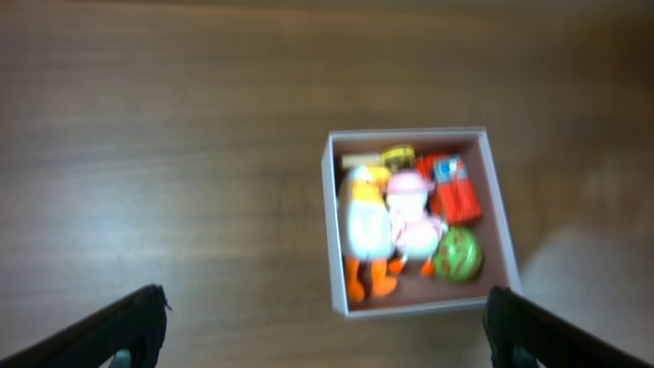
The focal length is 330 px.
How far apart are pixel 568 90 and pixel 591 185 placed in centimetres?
16.4

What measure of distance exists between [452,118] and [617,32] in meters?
0.390

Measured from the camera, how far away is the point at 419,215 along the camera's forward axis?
38.7cm

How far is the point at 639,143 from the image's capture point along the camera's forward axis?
20.88 inches

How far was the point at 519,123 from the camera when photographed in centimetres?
51.4

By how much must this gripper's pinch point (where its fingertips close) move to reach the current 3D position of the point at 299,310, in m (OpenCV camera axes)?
(-0.033, 0.118, 0.306)

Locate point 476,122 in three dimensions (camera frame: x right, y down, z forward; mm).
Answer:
(227, -96, 505)

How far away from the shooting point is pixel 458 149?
1.420 ft

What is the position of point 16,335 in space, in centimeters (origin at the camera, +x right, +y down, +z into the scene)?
(-33.9, 16.4, 35.9)

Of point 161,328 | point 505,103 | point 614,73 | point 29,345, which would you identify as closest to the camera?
point 161,328

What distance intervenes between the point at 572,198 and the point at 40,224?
0.715m

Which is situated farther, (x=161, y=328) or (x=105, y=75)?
(x=105, y=75)

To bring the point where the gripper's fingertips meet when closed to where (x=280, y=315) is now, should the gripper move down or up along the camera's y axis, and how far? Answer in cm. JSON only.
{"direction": "down", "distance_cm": 12.2}

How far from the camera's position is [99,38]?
471 mm

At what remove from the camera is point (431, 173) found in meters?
0.407

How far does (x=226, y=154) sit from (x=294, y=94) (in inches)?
5.19

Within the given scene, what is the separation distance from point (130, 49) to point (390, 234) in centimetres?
44.4

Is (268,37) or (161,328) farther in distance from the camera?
(268,37)

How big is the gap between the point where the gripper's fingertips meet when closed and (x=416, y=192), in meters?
0.308

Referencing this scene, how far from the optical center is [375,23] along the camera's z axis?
53.4cm

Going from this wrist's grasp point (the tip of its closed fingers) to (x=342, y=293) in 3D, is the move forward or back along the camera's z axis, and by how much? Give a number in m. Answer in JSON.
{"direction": "forward", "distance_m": 0.239}

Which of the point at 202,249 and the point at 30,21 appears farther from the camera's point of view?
the point at 30,21

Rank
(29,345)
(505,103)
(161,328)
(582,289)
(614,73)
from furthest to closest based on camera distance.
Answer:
(614,73) → (505,103) → (582,289) → (29,345) → (161,328)

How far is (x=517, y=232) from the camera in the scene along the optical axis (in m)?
0.462

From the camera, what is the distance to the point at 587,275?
457 millimetres

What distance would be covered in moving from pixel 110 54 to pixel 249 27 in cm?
20.1

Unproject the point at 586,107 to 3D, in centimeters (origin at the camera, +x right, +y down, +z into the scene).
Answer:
(42.3, -12.7, 53.8)
